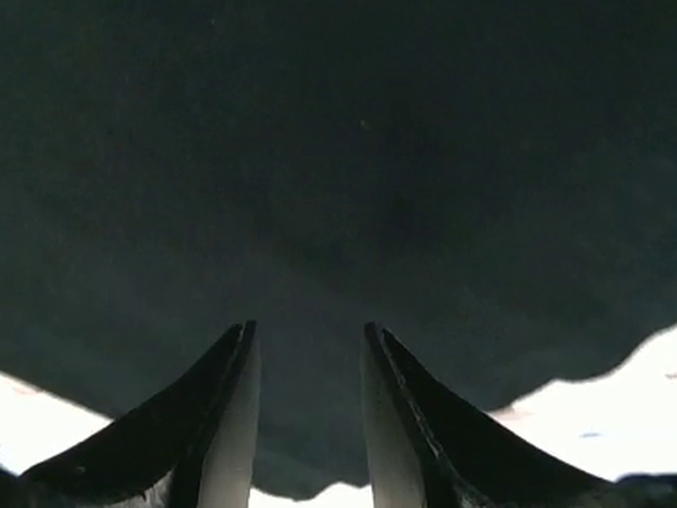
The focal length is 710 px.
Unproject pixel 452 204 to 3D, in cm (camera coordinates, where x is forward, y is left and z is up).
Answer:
(14.5, -2.3, 1.0)

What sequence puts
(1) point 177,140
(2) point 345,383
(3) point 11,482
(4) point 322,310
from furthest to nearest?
(2) point 345,383 > (4) point 322,310 > (1) point 177,140 > (3) point 11,482

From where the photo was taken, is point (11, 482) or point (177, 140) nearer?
point (11, 482)

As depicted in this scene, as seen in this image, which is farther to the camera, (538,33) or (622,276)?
(622,276)

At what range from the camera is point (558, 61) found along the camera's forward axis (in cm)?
12.0

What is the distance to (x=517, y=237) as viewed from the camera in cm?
15.0

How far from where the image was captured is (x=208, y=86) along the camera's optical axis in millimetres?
130

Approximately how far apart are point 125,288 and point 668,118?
0.128 meters

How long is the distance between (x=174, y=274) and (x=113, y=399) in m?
0.072

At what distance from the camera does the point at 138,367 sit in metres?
0.205

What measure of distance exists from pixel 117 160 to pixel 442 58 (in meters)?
0.070

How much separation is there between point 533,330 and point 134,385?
0.388 ft

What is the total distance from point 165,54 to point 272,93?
0.020 m

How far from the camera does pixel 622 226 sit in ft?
0.476

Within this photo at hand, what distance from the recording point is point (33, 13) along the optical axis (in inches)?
4.76

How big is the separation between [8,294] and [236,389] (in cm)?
10.8

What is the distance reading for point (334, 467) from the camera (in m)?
0.246

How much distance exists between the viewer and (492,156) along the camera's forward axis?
0.135m

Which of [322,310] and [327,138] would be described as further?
[322,310]

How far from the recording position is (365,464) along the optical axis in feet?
0.789

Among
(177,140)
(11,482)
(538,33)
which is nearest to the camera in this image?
(11,482)

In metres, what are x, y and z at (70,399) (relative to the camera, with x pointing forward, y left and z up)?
(0.228, 0.088, -0.048)

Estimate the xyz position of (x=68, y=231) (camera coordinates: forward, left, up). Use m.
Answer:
(0.163, 0.063, 0.005)
